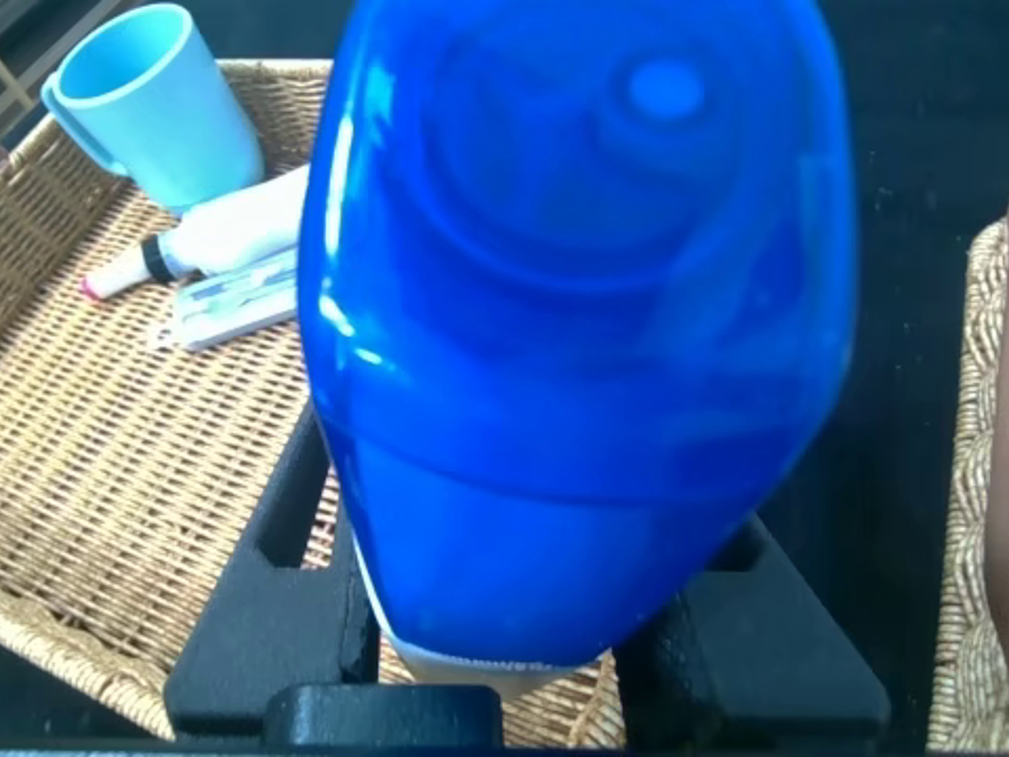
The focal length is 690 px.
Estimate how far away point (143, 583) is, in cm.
28.7
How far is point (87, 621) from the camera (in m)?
0.283
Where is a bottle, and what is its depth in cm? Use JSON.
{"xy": [240, 228], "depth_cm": 34.7}
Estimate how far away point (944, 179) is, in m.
0.308
